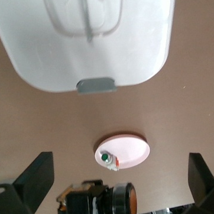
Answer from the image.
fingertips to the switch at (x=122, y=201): 141 millimetres.
